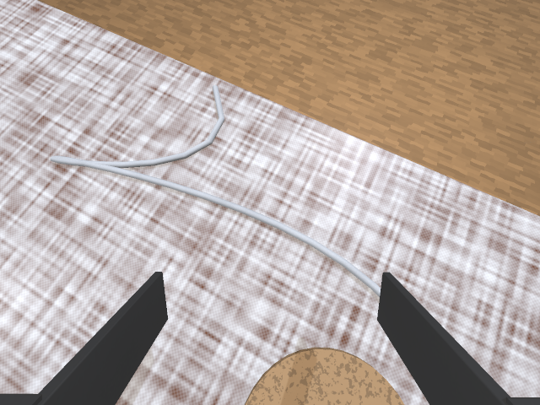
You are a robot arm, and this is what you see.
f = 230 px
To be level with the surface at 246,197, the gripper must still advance 82 millimeters.
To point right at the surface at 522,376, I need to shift 151 millimeters right and 72 millimeters down.
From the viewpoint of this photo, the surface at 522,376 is 137 millimeters away.
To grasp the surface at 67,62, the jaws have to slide left.
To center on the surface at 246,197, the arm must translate left.
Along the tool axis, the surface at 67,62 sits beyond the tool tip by 148 millimeters.
